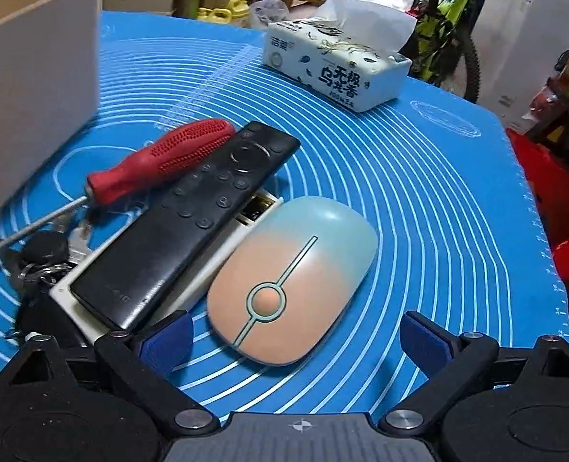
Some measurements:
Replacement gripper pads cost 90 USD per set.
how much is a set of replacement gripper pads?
90 USD
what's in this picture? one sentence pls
A two-tone computer mouse sits on a blue surface with white lines, next to a black remote and a red-handled tool, with dark gripper fingers at the bottom.
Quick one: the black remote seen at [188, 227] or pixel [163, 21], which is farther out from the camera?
Pixel [163, 21].
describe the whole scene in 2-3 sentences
A blue surface with curved white lines holds a light blue and orange mouse, with a black remote, a red-handled tool and other items piled to its left. A white patterned tissue box sits further back, and part of a white box shows at the left edge. Dark gripper fingers with blue tips reach in from the bottom.
